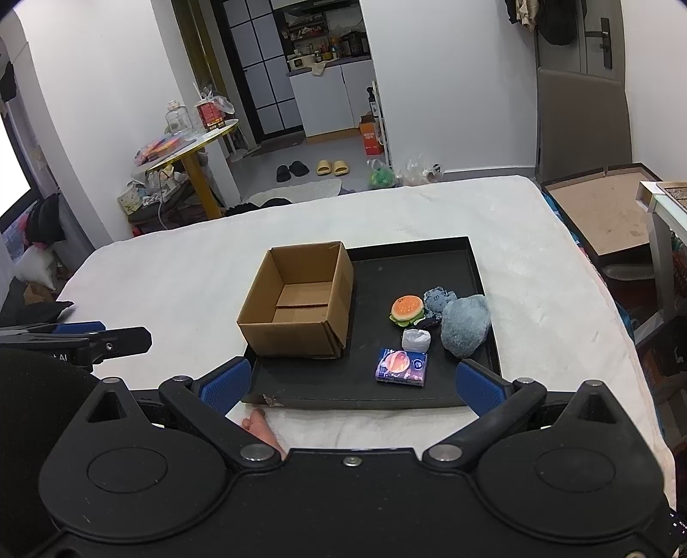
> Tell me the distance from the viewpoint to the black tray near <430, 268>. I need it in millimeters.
I'd estimate 601 mm.
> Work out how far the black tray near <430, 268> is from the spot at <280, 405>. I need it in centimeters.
That's roughly 37 cm.
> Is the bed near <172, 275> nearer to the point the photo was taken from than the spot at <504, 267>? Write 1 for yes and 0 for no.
0
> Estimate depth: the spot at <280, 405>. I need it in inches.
Maybe 18 in.
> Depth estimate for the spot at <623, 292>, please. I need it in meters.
About 0.48 m from the camera.
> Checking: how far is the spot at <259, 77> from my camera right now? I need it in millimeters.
That's 2769 mm.
